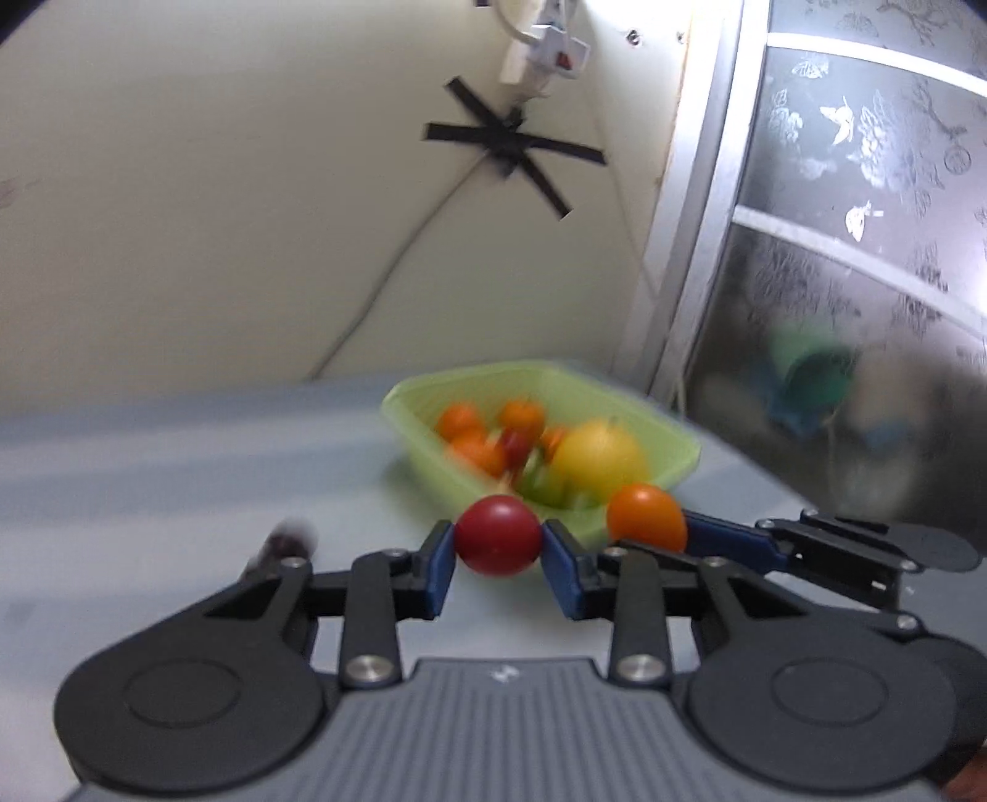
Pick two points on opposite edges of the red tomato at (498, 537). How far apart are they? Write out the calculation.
True span ≈ 2.6 cm
Edge pixels: (498, 495), (498, 576)
Span in the image = 576 - 495 = 81 px
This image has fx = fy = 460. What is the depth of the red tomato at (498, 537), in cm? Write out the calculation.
Distance from the camera = focal length · true span / span in the image = 460 · 2.6 / 81 = 14.8 cm
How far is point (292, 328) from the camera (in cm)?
40.2
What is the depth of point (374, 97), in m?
0.323
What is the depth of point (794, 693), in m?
0.046
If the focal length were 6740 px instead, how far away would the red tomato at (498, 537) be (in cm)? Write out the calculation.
Distance from the camera = focal length · true span / span in the image = 6740 · 2.6 / 81 = 216.3 cm
